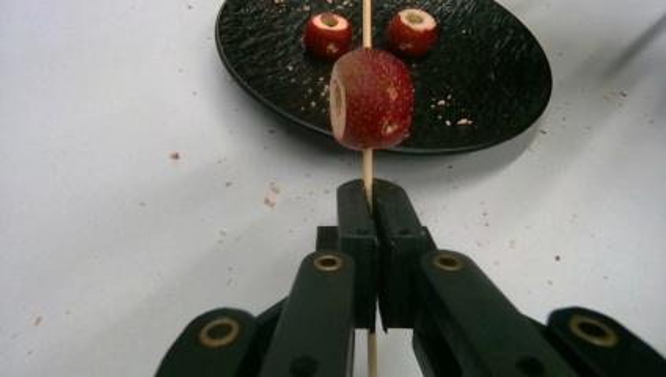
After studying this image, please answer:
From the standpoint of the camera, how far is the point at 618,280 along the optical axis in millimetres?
154

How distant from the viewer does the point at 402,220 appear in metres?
0.077

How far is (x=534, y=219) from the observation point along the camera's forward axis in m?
0.170

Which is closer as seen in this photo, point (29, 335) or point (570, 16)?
point (29, 335)

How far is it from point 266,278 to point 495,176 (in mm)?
131

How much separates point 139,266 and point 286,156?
0.083 m

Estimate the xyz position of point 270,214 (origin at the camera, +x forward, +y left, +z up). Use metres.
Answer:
(0.156, 0.029, -0.012)

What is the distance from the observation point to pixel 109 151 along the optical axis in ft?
0.548

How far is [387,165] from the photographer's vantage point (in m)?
0.180

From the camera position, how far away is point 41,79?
0.626ft

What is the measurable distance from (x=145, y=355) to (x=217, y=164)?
0.287ft

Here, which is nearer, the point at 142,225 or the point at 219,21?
the point at 142,225

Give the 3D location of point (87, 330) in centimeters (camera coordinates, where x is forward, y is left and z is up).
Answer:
(12.1, 8.8, -5.1)

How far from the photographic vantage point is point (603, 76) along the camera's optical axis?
0.837 ft

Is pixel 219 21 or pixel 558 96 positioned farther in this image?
pixel 558 96

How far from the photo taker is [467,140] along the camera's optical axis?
16.7cm

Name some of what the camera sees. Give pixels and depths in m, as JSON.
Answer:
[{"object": "black plate", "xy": [486, 95], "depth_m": 0.203}]

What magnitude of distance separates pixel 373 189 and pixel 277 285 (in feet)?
0.228
